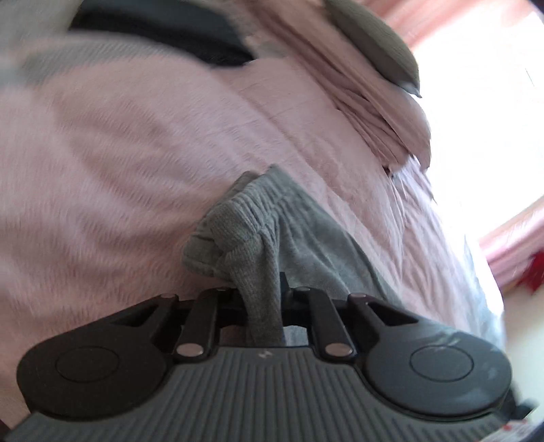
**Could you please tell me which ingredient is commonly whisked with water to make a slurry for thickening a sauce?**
Cornstarch

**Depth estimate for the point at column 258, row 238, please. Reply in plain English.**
14.4 cm.

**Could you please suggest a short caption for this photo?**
Gripper grasping a bunched grey cloth

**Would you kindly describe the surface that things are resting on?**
They are resting on a rumpled, pinkish fabric surface.

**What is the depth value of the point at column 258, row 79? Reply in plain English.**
Its depth is about 41.8 cm.

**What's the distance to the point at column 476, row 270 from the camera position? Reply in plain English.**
86.7 cm, roughly.

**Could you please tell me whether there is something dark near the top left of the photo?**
Yes, there is.

